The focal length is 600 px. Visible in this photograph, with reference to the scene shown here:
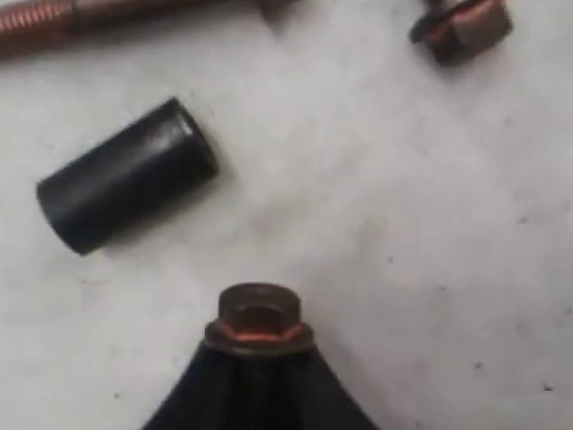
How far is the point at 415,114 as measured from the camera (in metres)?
0.139

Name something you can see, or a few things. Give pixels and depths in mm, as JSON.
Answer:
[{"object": "bolt", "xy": [260, 315], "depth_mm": 105}, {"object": "spare sleeve", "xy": [126, 176], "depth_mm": 125}]

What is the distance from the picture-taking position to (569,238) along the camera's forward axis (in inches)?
5.60

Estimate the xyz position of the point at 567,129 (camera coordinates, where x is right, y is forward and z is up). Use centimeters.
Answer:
(6.3, 14.0, 1.9)

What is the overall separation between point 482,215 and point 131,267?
0.271 feet

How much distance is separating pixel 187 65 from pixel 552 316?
0.102 meters

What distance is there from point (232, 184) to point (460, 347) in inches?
2.59

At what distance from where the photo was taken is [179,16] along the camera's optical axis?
134 mm

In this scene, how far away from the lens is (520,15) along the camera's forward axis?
0.451ft

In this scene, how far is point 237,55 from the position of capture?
137mm

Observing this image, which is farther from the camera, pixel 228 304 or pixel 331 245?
pixel 331 245

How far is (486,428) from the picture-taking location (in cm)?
14.5

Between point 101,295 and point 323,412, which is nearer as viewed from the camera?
point 323,412

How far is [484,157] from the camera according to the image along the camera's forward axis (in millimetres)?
140

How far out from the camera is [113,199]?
0.126 metres

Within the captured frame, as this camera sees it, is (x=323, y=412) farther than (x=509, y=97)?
No

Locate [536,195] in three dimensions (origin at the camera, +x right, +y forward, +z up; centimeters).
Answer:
(5.7, 14.1, 0.4)
